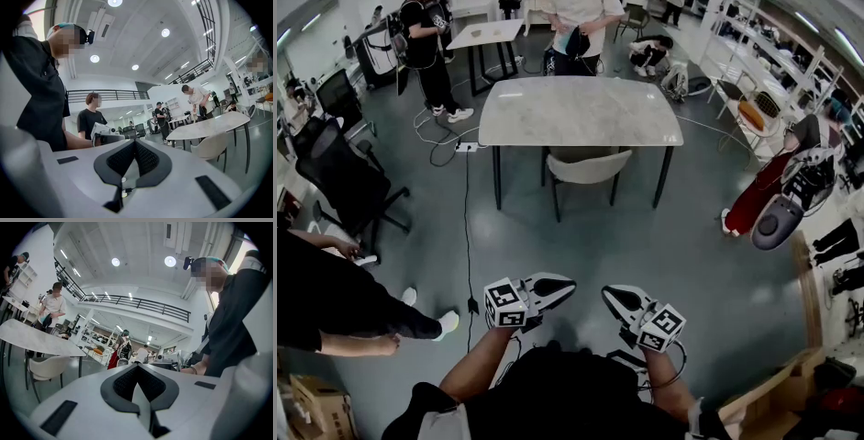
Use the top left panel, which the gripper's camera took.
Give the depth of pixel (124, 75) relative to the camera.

About 5.332m.

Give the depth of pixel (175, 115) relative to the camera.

About 4.092m.

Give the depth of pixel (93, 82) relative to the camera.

About 3.793m.

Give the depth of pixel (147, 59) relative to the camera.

About 5.073m.

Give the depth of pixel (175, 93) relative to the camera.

About 4.029m.

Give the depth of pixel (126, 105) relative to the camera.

About 4.361m.

